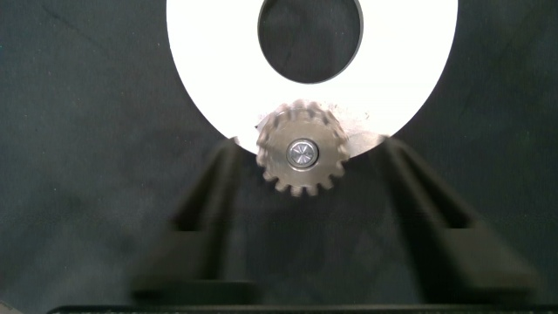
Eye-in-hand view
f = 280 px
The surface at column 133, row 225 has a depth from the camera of 18.3 cm.
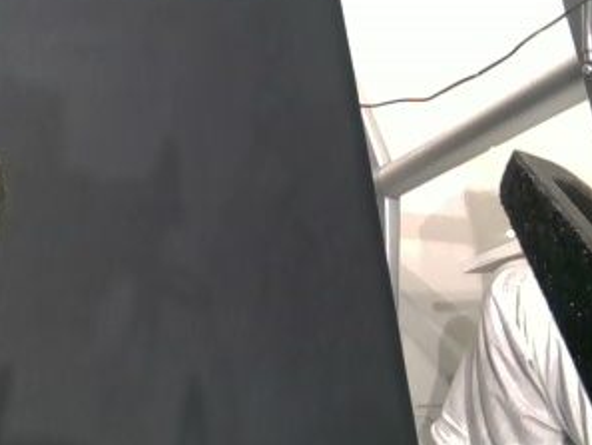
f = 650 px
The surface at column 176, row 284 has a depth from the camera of 37.4 cm.
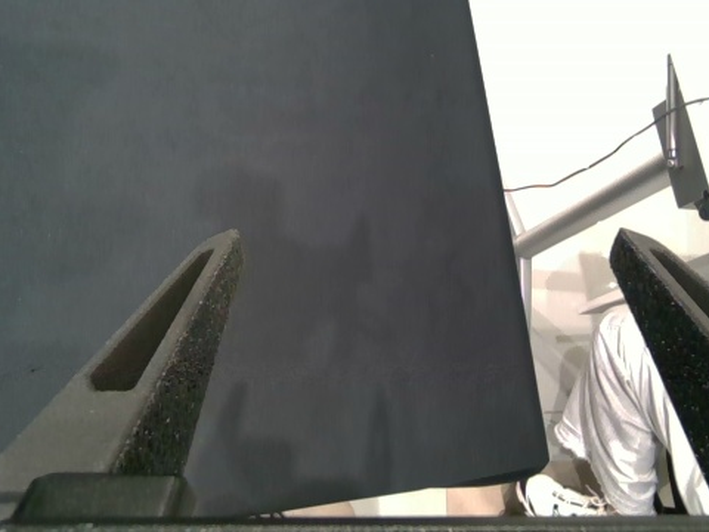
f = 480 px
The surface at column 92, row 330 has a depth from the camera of 33.1 cm.
